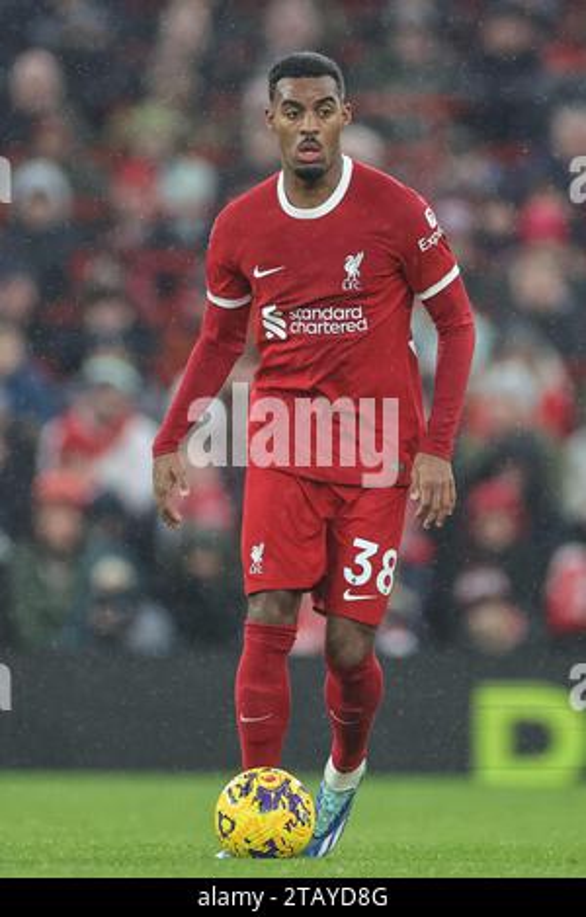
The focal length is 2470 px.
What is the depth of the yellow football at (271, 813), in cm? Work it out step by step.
Opposite edges: (214, 814), (315, 814)
Physical size ≈ 28.6 cm
Size in pixels = 315 - 214 = 101 px
Distance from the camera = focal length × physical size / size in pixels = 2470 × 28.6 / 101 = 699.4 cm
